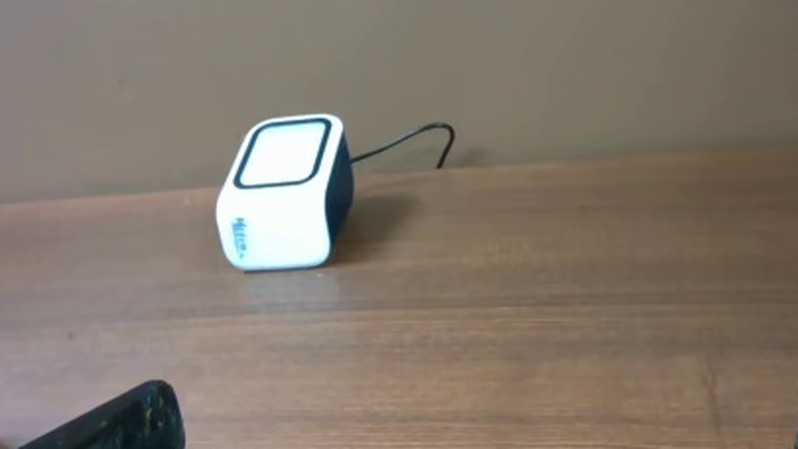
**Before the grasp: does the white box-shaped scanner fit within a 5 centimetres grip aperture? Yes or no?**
No

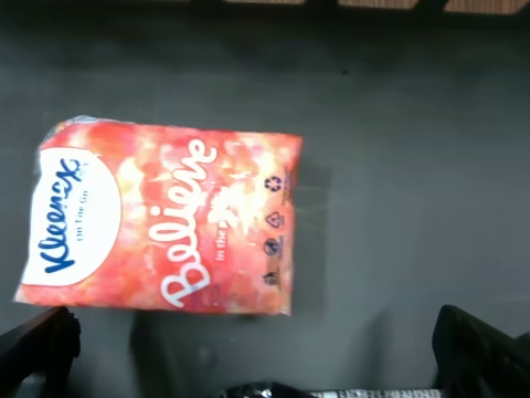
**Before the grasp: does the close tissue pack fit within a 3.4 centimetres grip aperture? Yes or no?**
No

